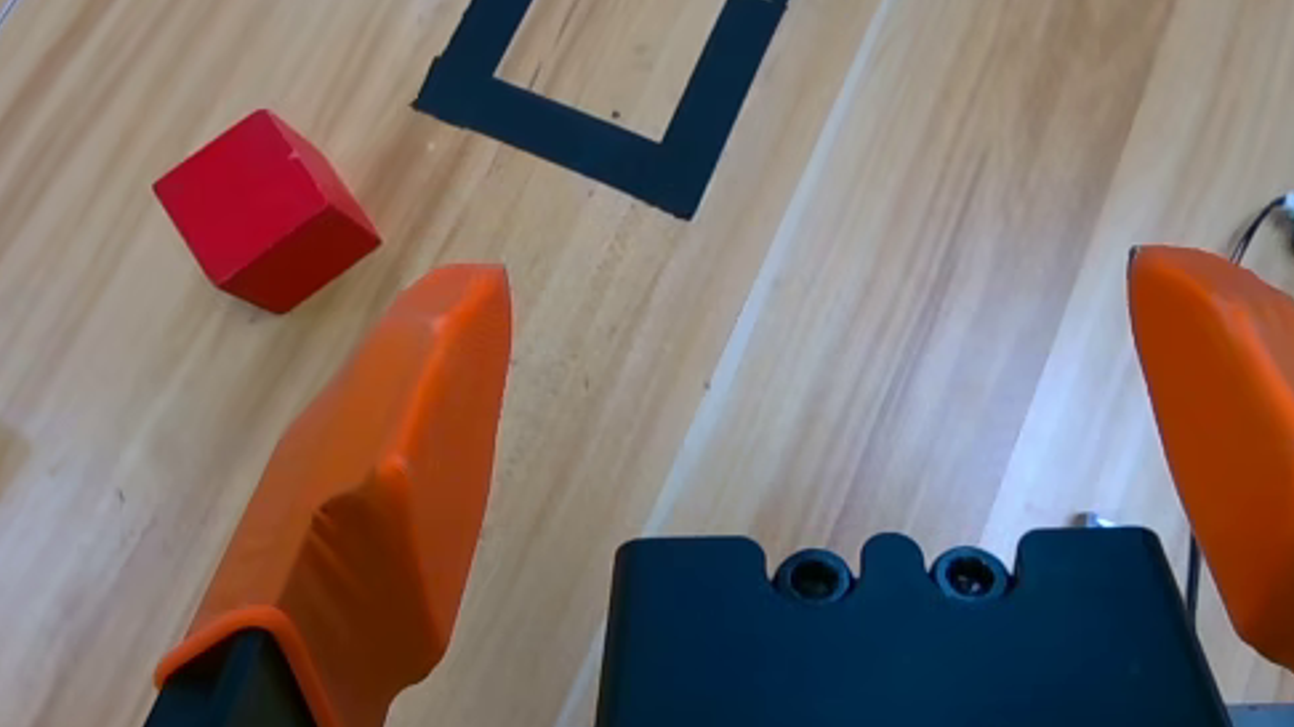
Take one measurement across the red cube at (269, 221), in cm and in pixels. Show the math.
Real span ≈ 5.5 cm
Endpoints: (211, 141), (319, 289)
Apparent span = √((319 - 211)² + (289 - 141)²) = 183 px
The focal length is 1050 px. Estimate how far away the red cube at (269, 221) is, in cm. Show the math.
Depth = focal length × real span / apparent span = 1050 × 5.5 / 183 = 31.6 cm
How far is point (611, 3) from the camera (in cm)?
35.7
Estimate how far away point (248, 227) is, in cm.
29.8
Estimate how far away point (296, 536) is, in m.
0.087
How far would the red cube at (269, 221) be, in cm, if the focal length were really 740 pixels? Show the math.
Depth = focal length × real span / apparent span = 740 × 5.5 / 183 = 22.2 cm
